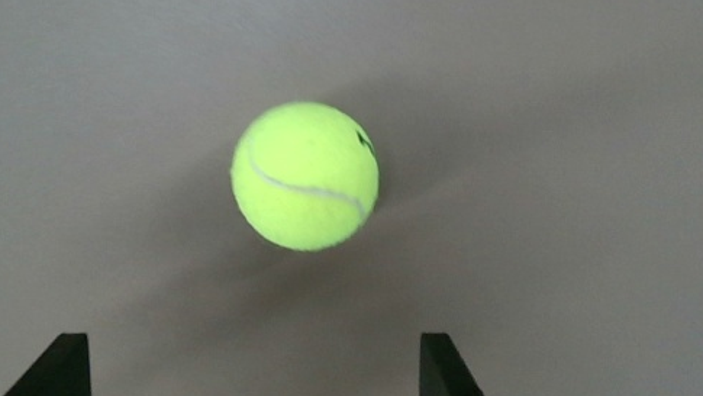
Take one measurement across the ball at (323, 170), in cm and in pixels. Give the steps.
Actual size: about 5.7 cm
Edges: (235, 197), (374, 155)
Size in pixels = sqrt((374 - 235)^2 + (197 - 155)^2) = 145 px
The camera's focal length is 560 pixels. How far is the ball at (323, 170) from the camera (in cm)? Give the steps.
Distance from the camera = focal length * actual size / size in pixels = 560 * 5.7 / 145 = 22.0 cm
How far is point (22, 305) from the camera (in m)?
0.266
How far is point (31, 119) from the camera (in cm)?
25.9
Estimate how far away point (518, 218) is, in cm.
26.6
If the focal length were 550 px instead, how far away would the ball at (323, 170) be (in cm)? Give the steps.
Distance from the camera = focal length * actual size / size in pixels = 550 * 5.7 / 145 = 21.6 cm
